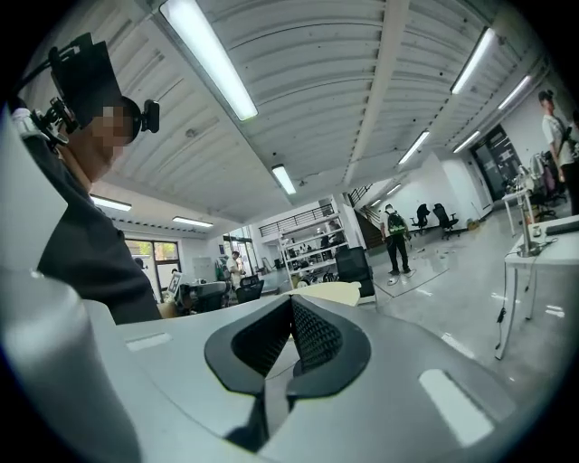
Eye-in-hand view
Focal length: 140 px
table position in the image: column 330, row 291
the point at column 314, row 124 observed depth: 176 cm.
